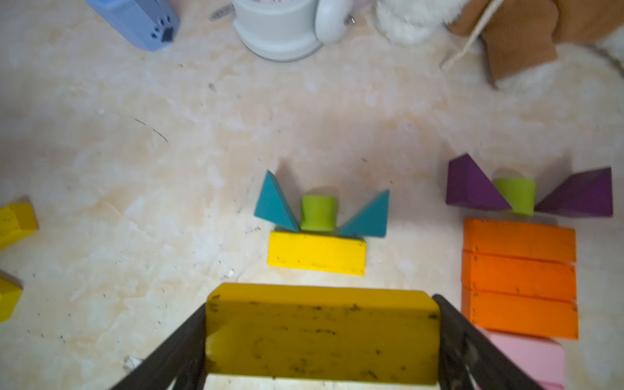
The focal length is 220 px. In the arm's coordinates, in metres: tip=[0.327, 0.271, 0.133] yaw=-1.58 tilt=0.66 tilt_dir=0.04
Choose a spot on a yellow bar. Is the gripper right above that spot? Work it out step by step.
Yellow bar: at (321, 340)
Spot straight below the gripper: (314, 317)
Offset right in the picture ≈ 0.003 m
Offset up in the picture ≈ -0.001 m
Picture right, in the arm's axes = (cos(yaw), sin(yaw)) = (cos(-1.58), sin(-1.58)) = (-0.009, -1.000)
Picture up, in the arm's axes = (-sin(yaw), cos(yaw)) = (1.000, -0.009)
Move = offset right * picture right + offset up * picture up = 0.003 * (-0.009, -1.000) + (-0.001) * (1.000, -0.009) = (-0.001, -0.003) m
New position = tip + move = (0.327, 0.271) + (-0.001, -0.003) = (0.326, 0.268) m
Distance to move = sqrt((-0.001)^2 + (-0.003)^2) = 0.003 m
Lined up (within 0.02 m)? 0.003 < 0.02, so yes
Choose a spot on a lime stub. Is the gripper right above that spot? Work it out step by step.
Lime stub: at (514, 196)
Spot straight below the gripper: (314, 317)
Offset right in the picture ≈ 0.179 m
Offset up in the picture ≈ 0.069 m
Picture right, in the arm's axes = (cos(yaw), sin(yaw)) = (cos(-1.58), sin(-1.58)) = (-0.009, -1.000)
Picture up, in the arm's axes = (-sin(yaw), cos(yaw)) = (1.000, -0.009)
Move = offset right * picture right + offset up * picture up = 0.179 * (-0.009, -1.000) + 0.069 * (1.000, -0.009) = (0.067, -0.180) m
New position = tip + move = (0.327, 0.271) + (0.067, -0.180) = (0.394, 0.091) m
Distance to move = sqrt(0.067^2 + (-0.180)^2) = 0.192 m
Lined up (within 0.02 m)? 0.192 >= 0.02, so no
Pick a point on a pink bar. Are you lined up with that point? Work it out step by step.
Pink bar: at (530, 357)
Spot straight below the gripper: (314, 317)
Offset right in the picture ≈ 0.179 m
Offset up in the picture ≈ -0.058 m
Picture right, in the arm's axes = (cos(yaw), sin(yaw)) = (cos(-1.58), sin(-1.58)) = (-0.009, -1.000)
Picture up, in the arm's axes = (-sin(yaw), cos(yaw)) = (1.000, -0.009)
Move = offset right * picture right + offset up * picture up = 0.179 * (-0.009, -1.000) + (-0.058) * (1.000, -0.009) = (-0.060, -0.178) m
New position = tip + move = (0.327, 0.271) + (-0.060, -0.178) = (0.267, 0.093) m
Distance to move = sqrt((-0.060)^2 + (-0.178)^2) = 0.188 m
Lined up (within 0.02 m)? 0.188 >= 0.02, so no
